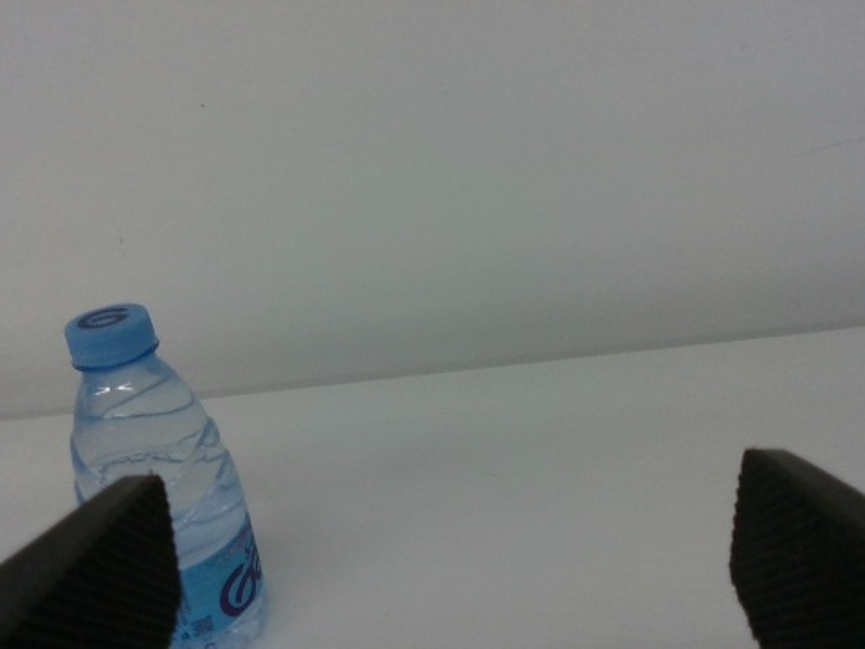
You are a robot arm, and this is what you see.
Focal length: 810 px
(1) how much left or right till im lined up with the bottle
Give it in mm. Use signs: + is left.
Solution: 118
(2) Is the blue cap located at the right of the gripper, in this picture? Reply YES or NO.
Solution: NO
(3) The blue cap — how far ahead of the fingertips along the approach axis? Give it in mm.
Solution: 202
